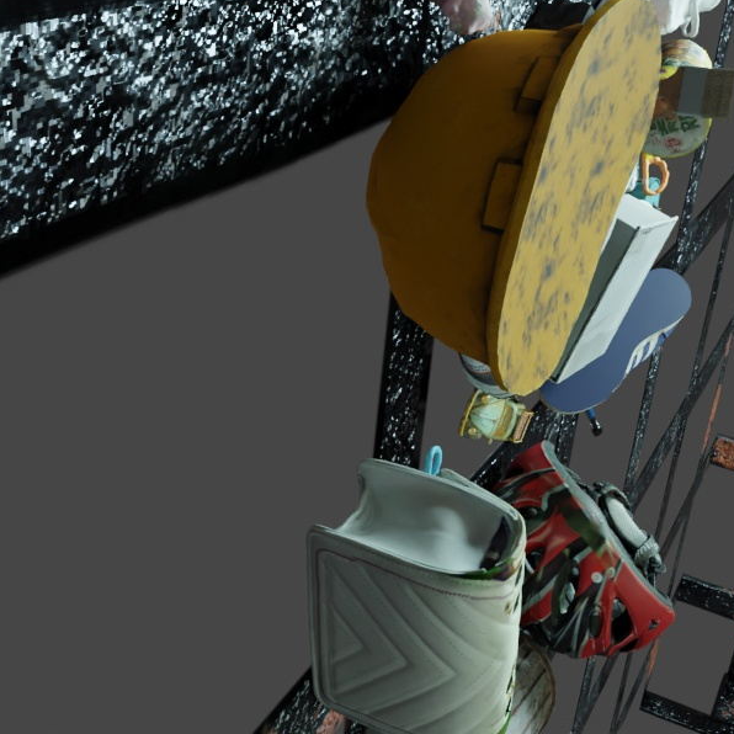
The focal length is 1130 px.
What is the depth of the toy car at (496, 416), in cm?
100.3
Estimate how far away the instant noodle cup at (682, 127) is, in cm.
119.8
